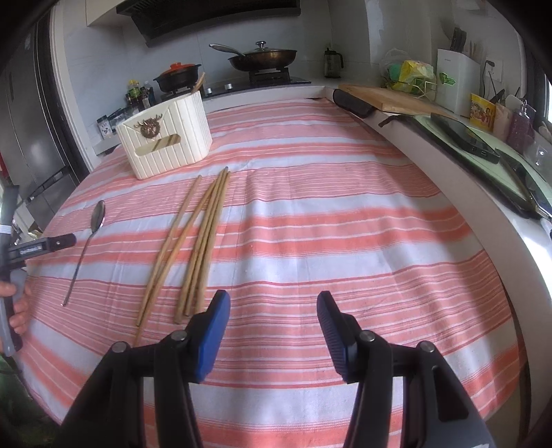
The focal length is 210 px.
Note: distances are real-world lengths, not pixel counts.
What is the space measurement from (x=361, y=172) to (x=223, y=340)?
0.876ft

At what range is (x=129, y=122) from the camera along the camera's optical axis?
0.268 m

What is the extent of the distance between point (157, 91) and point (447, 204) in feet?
4.953

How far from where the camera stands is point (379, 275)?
16.2cm

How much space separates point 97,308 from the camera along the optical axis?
0.538ft

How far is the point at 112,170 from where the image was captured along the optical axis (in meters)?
0.444

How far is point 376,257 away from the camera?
174 millimetres

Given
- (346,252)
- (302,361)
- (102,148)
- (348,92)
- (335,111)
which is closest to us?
(302,361)

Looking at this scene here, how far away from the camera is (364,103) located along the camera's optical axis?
36.3cm

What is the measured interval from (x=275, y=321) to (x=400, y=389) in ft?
0.356

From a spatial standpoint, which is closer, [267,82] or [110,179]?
[110,179]

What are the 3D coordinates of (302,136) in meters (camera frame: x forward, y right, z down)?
(0.372, 0.058, -0.196)

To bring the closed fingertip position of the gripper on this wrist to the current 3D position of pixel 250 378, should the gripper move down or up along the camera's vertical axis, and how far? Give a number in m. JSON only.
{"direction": "down", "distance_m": 0.056}

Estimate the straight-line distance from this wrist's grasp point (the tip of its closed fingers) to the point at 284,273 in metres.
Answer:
0.049

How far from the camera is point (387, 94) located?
1.291ft

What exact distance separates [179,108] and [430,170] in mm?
396

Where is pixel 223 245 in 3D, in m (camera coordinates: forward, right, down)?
(0.208, -0.049, 0.007)

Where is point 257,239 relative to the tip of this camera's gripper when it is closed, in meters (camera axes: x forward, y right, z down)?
(0.076, -0.016, -0.035)

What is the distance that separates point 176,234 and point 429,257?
272 mm

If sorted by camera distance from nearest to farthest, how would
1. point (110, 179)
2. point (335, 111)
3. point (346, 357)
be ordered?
point (346, 357) → point (110, 179) → point (335, 111)

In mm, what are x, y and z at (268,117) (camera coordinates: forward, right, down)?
(499, -11, -320)

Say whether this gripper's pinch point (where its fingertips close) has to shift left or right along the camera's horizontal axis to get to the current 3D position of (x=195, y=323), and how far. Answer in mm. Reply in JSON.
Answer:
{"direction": "left", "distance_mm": 35}

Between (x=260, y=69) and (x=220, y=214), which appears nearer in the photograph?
(x=220, y=214)

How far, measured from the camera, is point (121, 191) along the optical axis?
339 mm

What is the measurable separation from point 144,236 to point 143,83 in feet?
4.329

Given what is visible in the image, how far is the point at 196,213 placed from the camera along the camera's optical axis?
0.247 m

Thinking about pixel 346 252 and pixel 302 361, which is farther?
pixel 346 252
